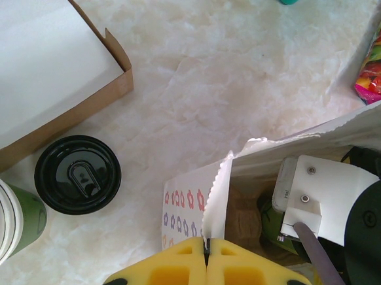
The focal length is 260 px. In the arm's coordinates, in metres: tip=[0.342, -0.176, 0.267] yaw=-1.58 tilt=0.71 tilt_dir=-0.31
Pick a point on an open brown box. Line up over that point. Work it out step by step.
Open brown box: at (59, 77)
Spot straight below the gripper: (158, 225)
Error right in the picture: about -0.131 m
Error up in the picture: about 0.174 m
Picture right, in the arm's axes = (cos(yaw), sin(yaw)) = (cos(-1.58), sin(-1.58)) = (-0.009, -1.000)
Picture up, in the arm's axes = (-sin(yaw), cos(yaw)) = (1.000, -0.009)
Move = error right * picture right + error up * picture up = -0.131 * (-0.009, -1.000) + 0.174 * (1.000, -0.009) = (0.175, 0.129) m
Target = tip + move = (0.342, -0.176) + (0.175, 0.129) = (0.517, -0.047) m
Distance to move = sqrt(0.175^2 + 0.129^2) = 0.217 m
Lined up already (within 0.02 m)? 0.217 >= 0.02, so no
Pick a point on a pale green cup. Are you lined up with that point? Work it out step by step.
Pale green cup: at (17, 225)
Spot straight below the gripper: (158, 225)
Error right in the picture: about -0.120 m
Error up in the picture: about 0.003 m
Picture right, in the arm's axes = (cos(yaw), sin(yaw)) = (cos(-1.58), sin(-1.58)) = (-0.009, -1.000)
Picture up, in the arm's axes = (-sin(yaw), cos(yaw)) = (1.000, -0.009)
Move = error right * picture right + error up * picture up = -0.120 * (-0.009, -1.000) + 0.003 * (1.000, -0.009) = (0.004, 0.120) m
Target = tip + move = (0.342, -0.176) + (0.004, 0.120) = (0.346, -0.056) m
Distance to move = sqrt(0.004^2 + 0.120^2) = 0.120 m
Lined up (within 0.02 m)? 0.120 >= 0.02, so no
